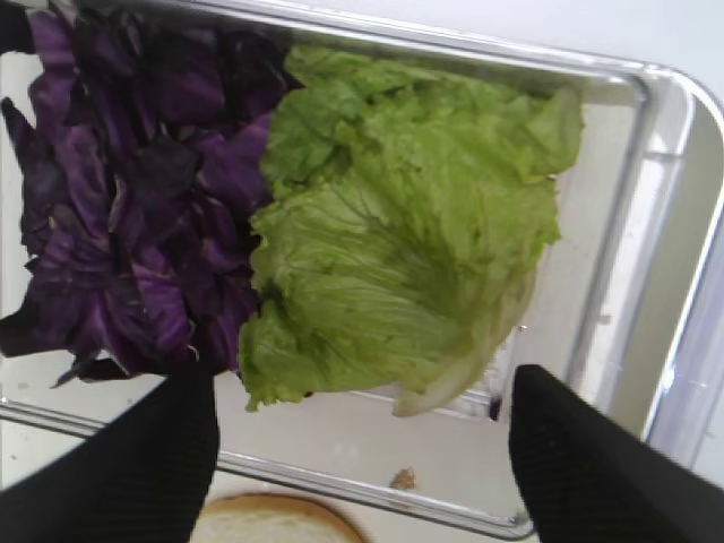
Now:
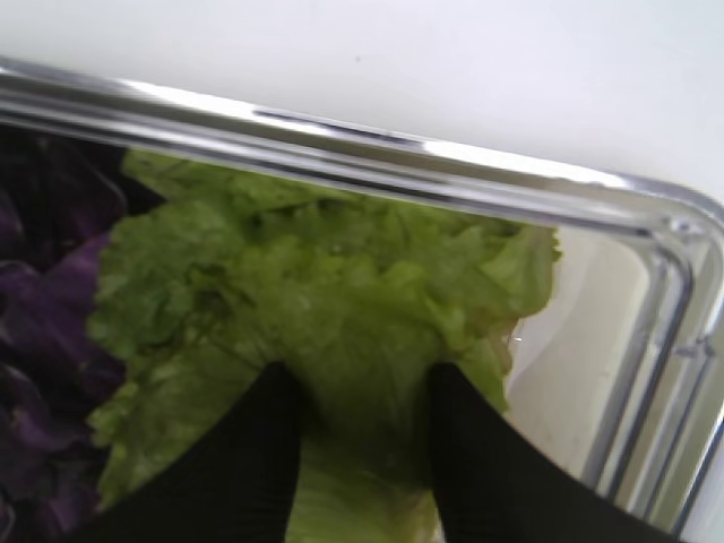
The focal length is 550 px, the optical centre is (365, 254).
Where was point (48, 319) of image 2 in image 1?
[232, 170]
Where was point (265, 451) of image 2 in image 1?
on the gripper
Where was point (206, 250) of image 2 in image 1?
[339, 114]
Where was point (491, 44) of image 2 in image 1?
out of view
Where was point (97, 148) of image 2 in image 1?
[270, 50]
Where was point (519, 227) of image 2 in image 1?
[553, 95]
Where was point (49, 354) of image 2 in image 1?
[231, 194]
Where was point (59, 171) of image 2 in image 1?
[245, 66]
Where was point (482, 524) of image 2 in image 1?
on the gripper
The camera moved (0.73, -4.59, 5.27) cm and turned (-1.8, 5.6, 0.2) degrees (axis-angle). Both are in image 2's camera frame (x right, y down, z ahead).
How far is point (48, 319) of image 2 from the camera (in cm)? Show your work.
In image 1: (232, 170)
Lens distortion: small
Without the rotation = (232, 170) rotated by (1.8, -5.6, -0.2) degrees = (172, 150)
Parallax in y = 150 - 319 = -169 px
Pixels from centre = 150 - 254 = -104 px
Depth = (focal length * move down - pixels from centre * move ahead) / parallax = (550 * (-4.59) - (-104) * 5.27) / (-169) = (-2524.5 - (-548.08)) / (-169) = -1976.42 / (-169) = 11.7 cm
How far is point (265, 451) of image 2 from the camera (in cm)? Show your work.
In image 1: it moves with the camera, so can't triangulate
Depth ≈ 8.0 cm
